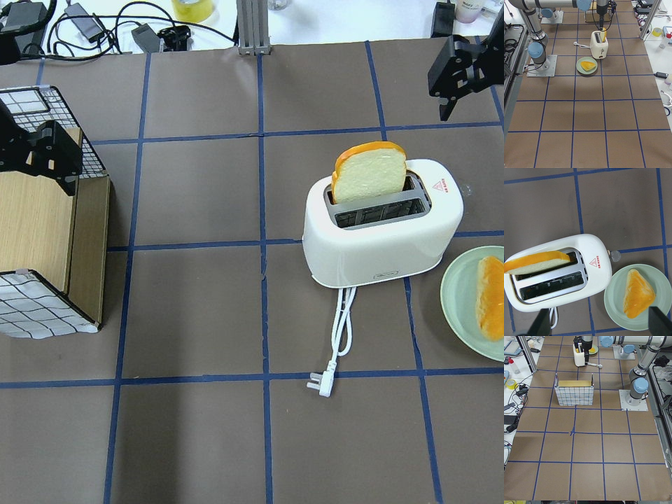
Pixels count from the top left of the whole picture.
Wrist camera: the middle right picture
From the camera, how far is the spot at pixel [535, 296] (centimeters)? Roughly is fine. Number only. 34
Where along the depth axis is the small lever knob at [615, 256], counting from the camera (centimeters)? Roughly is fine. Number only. 34
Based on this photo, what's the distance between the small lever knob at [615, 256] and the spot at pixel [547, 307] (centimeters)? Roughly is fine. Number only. 18
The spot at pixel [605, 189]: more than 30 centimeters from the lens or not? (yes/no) yes
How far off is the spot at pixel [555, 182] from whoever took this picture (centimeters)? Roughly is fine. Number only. 47
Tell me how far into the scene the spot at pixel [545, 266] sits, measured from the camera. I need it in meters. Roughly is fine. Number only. 0.30
